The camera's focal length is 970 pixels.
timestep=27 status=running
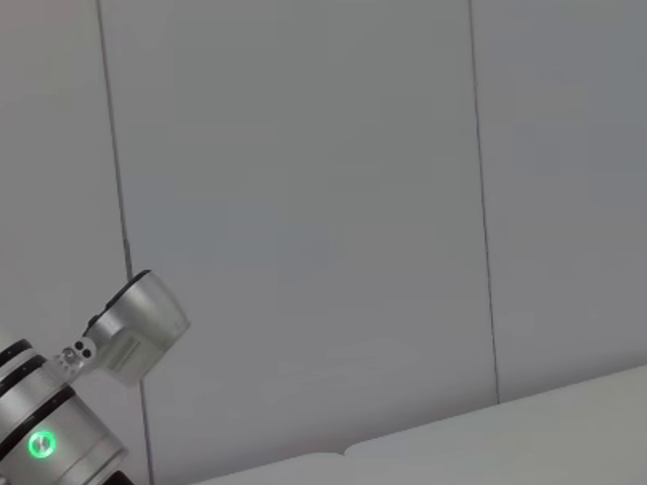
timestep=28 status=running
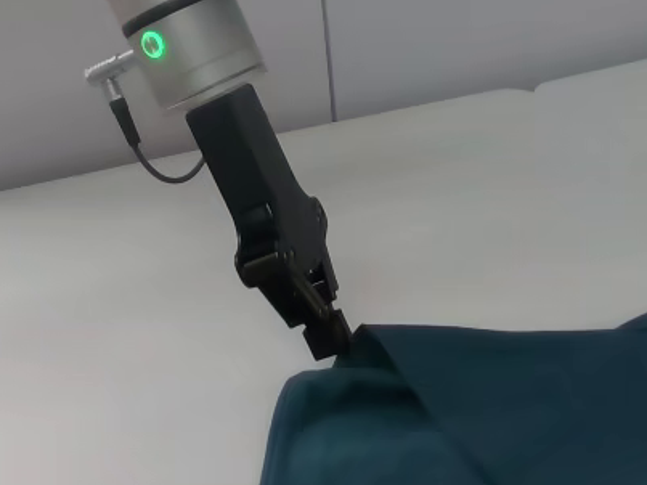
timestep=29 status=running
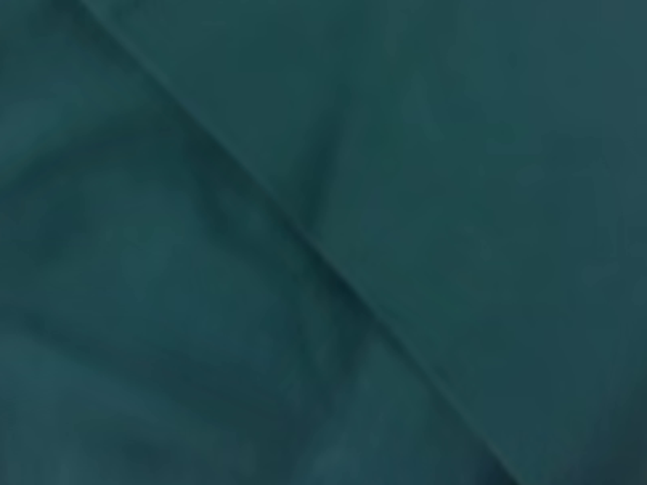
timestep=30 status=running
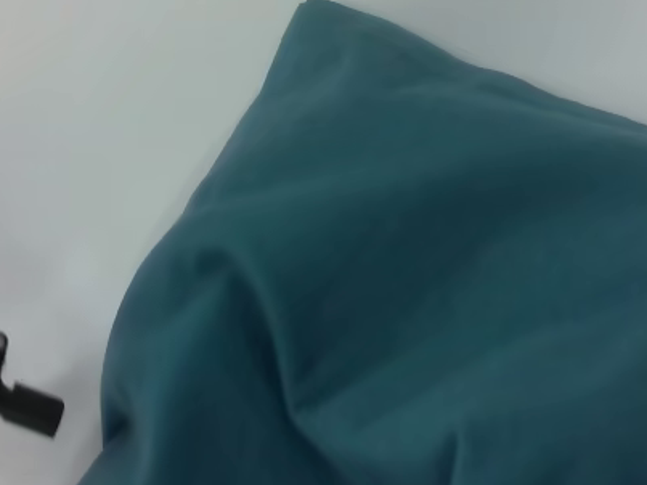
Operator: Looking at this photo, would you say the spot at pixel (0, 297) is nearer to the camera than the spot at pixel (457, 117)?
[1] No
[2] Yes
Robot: [1] No
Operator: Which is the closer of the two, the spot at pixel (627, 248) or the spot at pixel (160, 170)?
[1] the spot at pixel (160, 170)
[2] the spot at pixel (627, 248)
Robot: [2] the spot at pixel (627, 248)
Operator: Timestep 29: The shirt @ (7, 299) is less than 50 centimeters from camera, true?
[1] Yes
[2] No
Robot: [1] Yes
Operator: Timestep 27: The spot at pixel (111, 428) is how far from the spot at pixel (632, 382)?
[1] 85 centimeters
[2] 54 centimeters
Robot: [2] 54 centimeters
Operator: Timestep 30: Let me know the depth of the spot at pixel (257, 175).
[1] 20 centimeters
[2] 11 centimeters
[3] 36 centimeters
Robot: [3] 36 centimeters
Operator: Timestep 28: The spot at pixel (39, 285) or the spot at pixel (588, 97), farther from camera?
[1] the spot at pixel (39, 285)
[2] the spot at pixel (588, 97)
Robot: [2] the spot at pixel (588, 97)
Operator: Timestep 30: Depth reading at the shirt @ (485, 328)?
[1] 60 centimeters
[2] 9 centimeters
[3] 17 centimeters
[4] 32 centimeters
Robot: [4] 32 centimeters
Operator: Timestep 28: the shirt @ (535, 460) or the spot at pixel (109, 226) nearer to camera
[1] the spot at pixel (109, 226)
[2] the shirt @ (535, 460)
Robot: [2] the shirt @ (535, 460)
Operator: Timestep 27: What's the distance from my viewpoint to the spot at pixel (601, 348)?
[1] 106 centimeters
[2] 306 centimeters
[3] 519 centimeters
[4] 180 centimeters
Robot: [1] 106 centimeters
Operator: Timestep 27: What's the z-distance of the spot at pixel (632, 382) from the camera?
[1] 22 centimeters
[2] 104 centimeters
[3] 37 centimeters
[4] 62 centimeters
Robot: [2] 104 centimeters
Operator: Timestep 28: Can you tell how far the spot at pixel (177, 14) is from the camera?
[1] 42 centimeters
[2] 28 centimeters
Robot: [1] 42 centimeters
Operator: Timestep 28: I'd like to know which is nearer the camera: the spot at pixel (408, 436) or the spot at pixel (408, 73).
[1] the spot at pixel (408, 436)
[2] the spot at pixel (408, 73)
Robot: [1] the spot at pixel (408, 436)
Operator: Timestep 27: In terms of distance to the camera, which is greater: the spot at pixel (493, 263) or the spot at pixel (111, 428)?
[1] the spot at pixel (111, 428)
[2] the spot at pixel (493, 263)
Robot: [2] the spot at pixel (493, 263)
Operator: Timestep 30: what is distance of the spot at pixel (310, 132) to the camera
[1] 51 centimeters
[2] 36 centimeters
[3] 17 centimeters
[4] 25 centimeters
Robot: [2] 36 centimeters
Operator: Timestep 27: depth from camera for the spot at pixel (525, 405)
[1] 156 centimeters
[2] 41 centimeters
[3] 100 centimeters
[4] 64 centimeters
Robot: [3] 100 centimeters
